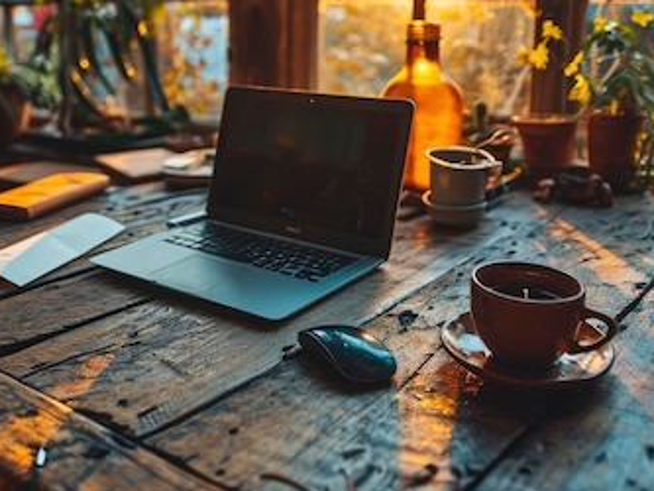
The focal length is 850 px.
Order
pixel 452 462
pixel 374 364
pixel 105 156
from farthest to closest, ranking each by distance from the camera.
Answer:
pixel 105 156, pixel 374 364, pixel 452 462

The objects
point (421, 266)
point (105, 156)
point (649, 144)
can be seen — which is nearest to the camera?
point (421, 266)

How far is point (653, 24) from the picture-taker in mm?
1757

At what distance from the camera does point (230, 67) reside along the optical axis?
2283mm

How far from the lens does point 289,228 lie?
1.34 m

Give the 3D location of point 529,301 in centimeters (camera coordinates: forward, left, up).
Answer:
(81, -19, -5)

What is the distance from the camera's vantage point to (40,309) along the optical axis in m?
1.07

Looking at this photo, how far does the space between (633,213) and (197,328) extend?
90 cm

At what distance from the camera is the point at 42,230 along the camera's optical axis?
4.76 feet

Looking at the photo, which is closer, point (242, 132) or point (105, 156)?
point (242, 132)

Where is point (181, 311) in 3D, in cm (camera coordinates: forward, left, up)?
(106, 18, -8)

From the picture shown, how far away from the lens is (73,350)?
3.07 ft

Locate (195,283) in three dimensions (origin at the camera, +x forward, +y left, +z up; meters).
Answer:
(1.13, 0.17, -0.05)

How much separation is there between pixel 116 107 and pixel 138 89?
0.10 m

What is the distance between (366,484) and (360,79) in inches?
62.4

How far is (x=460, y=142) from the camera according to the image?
1.75 m

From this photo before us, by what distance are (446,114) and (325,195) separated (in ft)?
1.56

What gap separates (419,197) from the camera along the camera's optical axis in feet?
5.40

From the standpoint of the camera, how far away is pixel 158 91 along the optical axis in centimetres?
241

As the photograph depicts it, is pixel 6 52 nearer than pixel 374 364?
No

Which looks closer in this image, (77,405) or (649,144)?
(77,405)

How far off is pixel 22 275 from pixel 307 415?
0.57m

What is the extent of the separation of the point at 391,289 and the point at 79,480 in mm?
562
